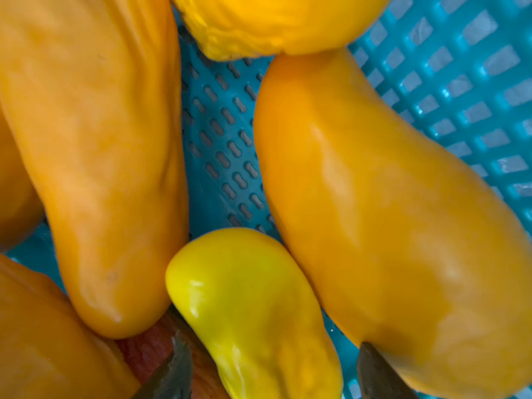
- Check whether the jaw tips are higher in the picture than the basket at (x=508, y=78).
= no
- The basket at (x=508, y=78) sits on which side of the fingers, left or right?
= right
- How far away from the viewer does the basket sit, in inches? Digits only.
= 2.8
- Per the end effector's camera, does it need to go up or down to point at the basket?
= up
